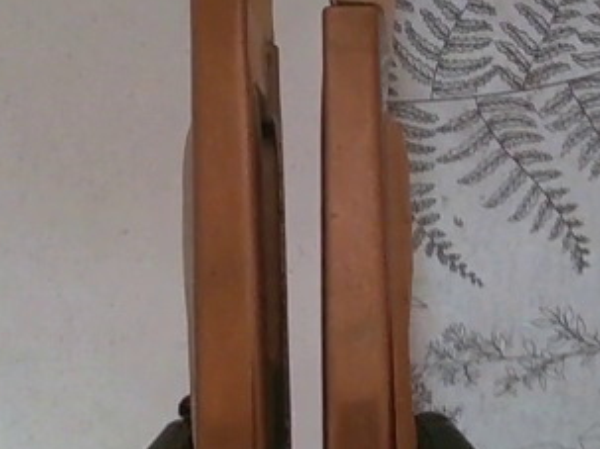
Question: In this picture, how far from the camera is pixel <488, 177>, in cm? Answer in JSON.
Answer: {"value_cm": 20.0}

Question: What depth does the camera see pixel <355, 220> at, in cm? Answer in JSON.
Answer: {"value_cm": 7.9}

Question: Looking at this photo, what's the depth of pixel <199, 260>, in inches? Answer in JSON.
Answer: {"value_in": 3.2}

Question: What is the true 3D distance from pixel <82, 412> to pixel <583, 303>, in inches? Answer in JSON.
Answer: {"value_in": 5.4}

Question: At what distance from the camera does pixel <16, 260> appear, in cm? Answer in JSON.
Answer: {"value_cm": 18.8}

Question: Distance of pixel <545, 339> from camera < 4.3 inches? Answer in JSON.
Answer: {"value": false}

